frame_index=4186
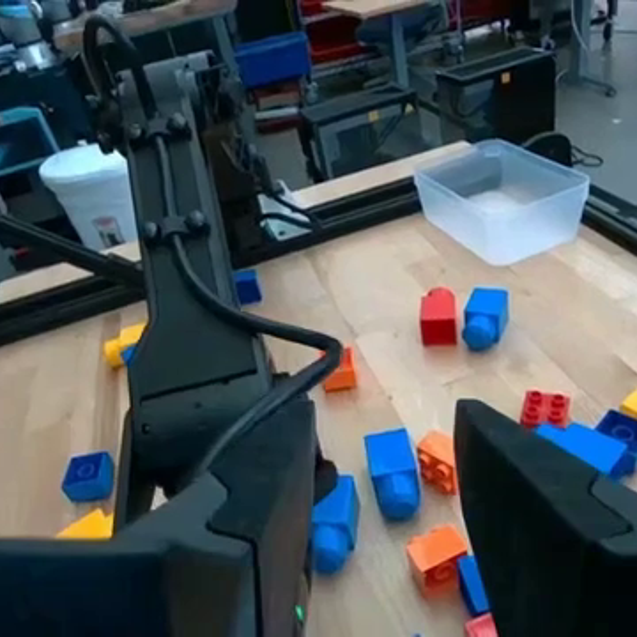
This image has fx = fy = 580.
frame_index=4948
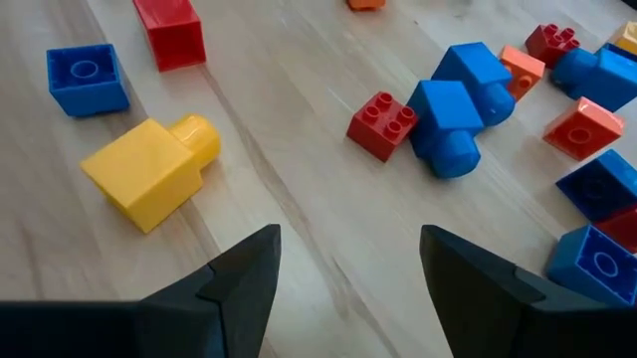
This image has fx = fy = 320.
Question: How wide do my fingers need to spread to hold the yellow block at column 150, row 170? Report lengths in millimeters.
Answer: 41

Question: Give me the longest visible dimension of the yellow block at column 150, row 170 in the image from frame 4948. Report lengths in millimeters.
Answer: 59

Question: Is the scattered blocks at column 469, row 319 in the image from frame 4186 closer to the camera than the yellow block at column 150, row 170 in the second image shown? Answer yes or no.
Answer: No.

